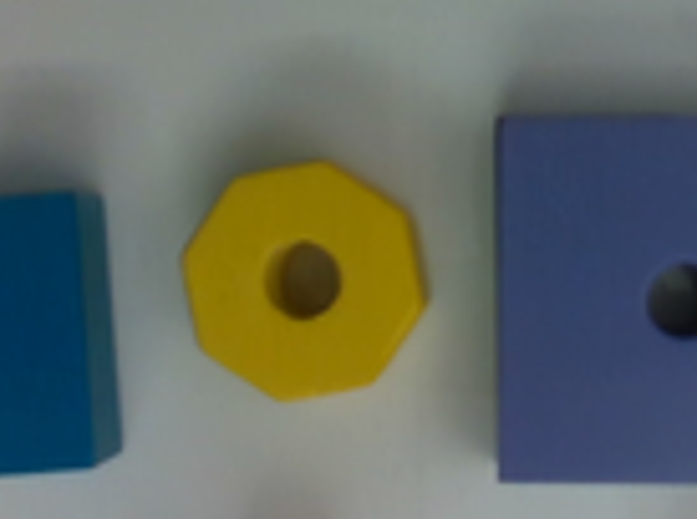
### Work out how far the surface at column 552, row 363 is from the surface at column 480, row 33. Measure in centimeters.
About 8.1 cm.

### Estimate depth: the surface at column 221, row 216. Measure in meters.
Depth: 0.338 m.

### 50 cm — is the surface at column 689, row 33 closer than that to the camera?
Yes

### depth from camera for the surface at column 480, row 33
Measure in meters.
0.359 m from the camera.

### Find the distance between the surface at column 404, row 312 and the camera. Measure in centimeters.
Roughly 33.4 cm.

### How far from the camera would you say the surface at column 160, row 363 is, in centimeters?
It's about 37.0 cm away.

